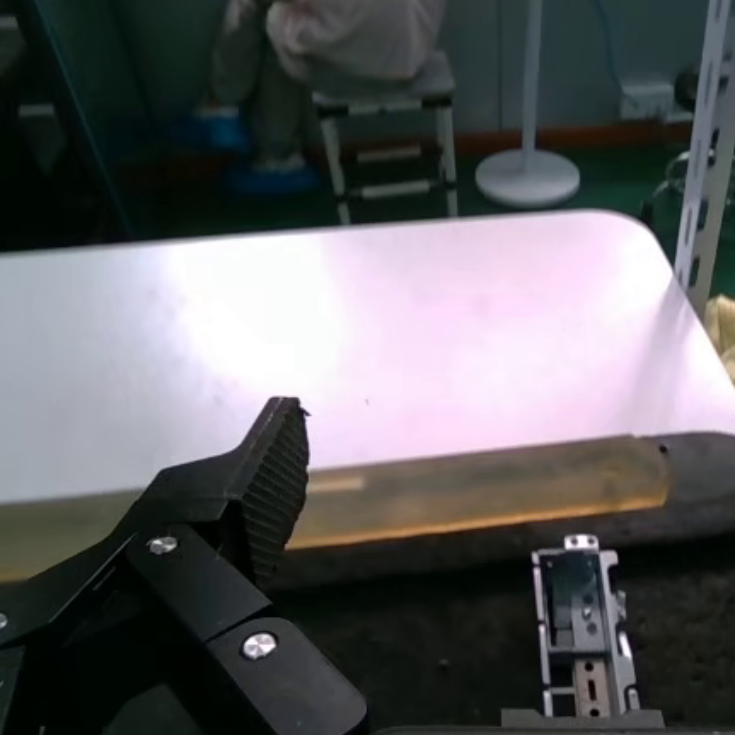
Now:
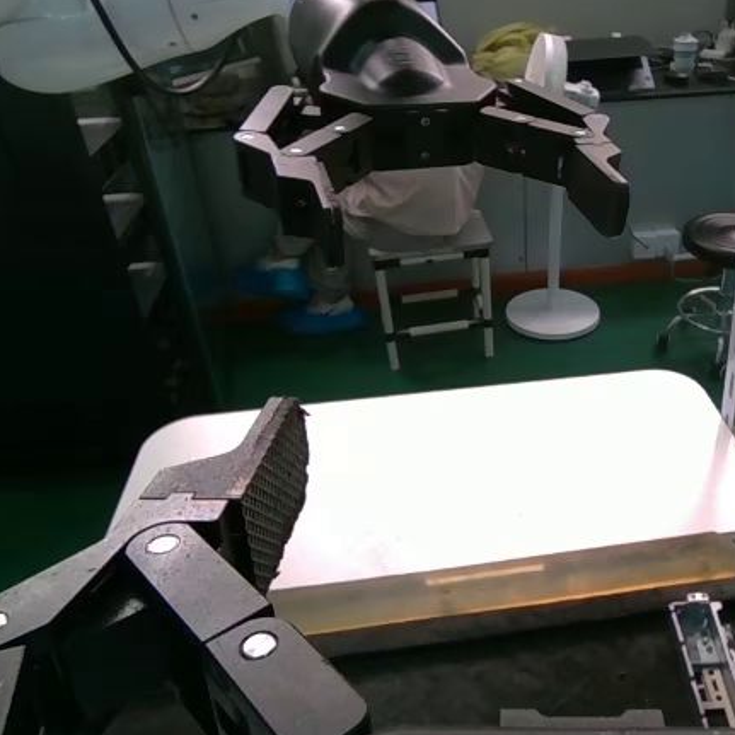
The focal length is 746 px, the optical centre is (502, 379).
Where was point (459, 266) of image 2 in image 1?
[421, 120]
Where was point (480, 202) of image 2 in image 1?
[443, 42]
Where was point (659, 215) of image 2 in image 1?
[651, 68]
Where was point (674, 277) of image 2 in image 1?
[666, 140]
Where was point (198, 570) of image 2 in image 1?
on the gripper
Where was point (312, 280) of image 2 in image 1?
[256, 132]
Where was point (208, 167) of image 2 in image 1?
out of view
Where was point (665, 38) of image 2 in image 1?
out of view
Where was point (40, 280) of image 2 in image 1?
out of view
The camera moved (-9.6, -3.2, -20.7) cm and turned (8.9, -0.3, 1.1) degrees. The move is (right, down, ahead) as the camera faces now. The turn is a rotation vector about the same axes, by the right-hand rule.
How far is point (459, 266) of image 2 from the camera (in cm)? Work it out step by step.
In image 1: (421, 120)
Lens distortion: small
Without the rotation = (421, 120) rotated by (-8.9, 0.3, -1.1) degrees = (424, 246)
Shift in x = 424 − 459 = -35 px
Pixels from centre = 424 − 502 = -78 px
Depth = (focal length × move right − pixels from centre × move ahead) / shift = (746 × (-9.6) − (-78) × (-20.7)) / (-35) = (-7161.6 − 1614.6) / (-35) = -8776.2 / (-35) = 250.7 cm
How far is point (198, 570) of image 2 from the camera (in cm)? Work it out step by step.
In image 1: it moves with the camera, so can't triangulate
Depth by eye ≈ 9.4 cm
